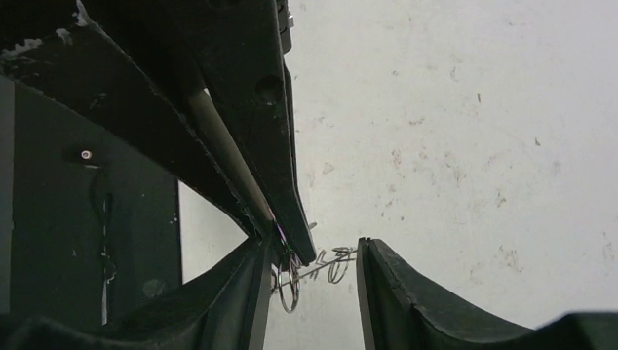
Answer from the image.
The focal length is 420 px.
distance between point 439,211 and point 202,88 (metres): 0.38
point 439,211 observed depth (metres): 0.45
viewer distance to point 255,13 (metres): 0.09
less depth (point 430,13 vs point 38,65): point 38,65
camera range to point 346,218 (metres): 0.43
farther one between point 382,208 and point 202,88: point 382,208
